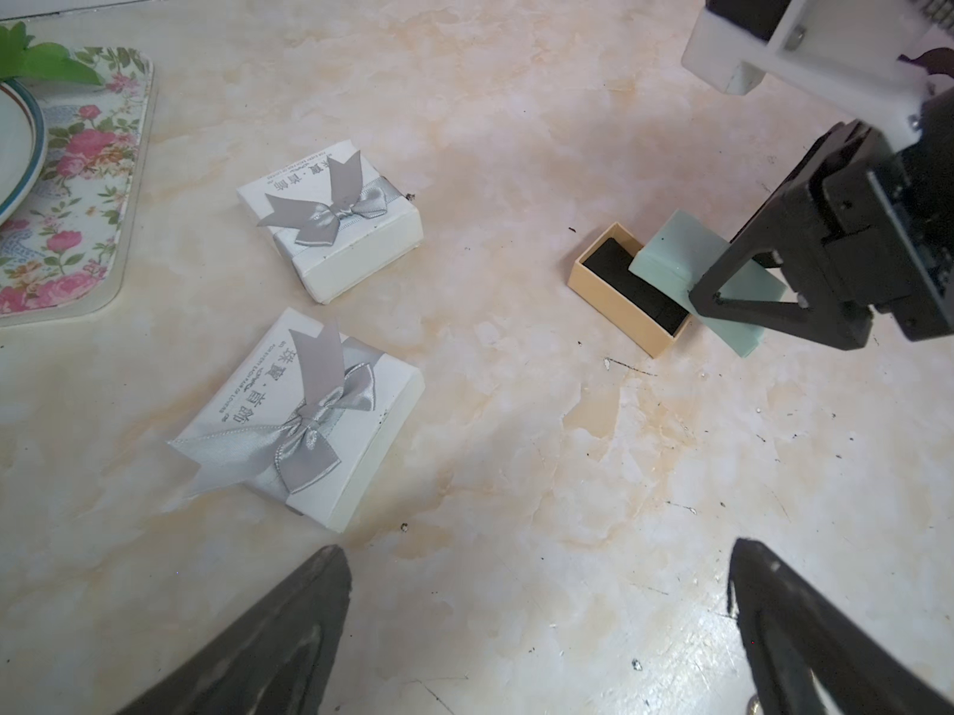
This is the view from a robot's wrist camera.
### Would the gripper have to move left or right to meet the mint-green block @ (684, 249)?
Right

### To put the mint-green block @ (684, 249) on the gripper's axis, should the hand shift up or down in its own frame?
Up

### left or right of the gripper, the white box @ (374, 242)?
Left

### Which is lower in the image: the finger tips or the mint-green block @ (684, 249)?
The finger tips

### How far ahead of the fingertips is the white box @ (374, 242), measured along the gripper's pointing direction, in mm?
171 millimeters

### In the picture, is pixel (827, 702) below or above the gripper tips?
Below

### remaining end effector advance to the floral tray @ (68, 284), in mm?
148 millimeters

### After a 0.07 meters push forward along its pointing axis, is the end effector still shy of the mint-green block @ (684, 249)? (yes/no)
Yes

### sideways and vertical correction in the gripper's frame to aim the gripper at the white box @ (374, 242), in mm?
95 millimeters to the left / 31 millimeters up

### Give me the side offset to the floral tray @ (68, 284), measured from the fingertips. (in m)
0.259 meters to the left

